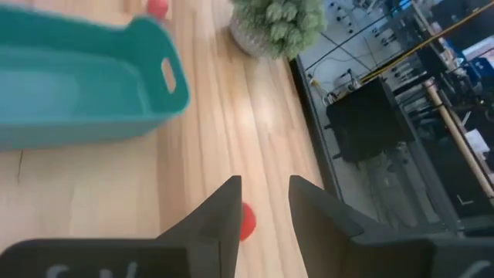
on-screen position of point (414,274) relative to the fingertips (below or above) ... below
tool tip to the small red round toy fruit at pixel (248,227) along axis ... 9.9cm
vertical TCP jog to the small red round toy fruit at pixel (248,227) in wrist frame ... down by 10.6cm
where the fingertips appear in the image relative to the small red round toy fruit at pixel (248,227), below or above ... above
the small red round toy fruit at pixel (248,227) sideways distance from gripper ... left by 0.8cm
